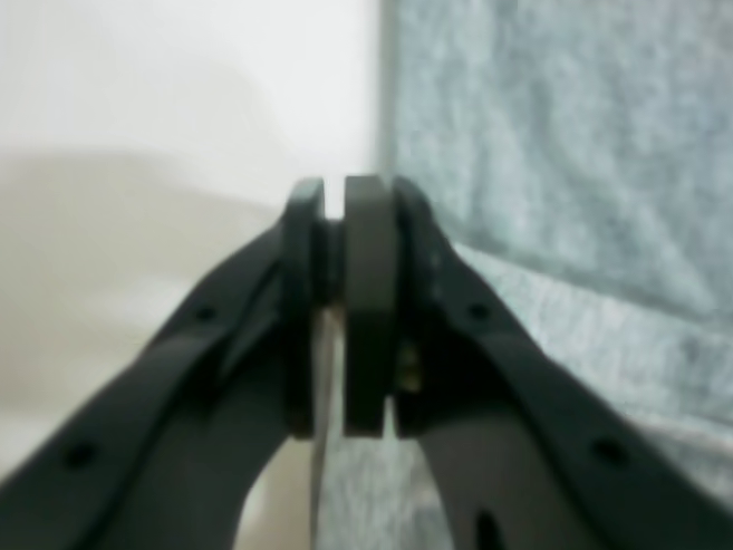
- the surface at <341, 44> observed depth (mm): 177
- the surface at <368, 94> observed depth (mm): 177
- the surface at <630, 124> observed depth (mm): 162
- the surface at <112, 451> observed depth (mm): 62
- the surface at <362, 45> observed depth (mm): 176
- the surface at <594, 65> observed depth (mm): 163
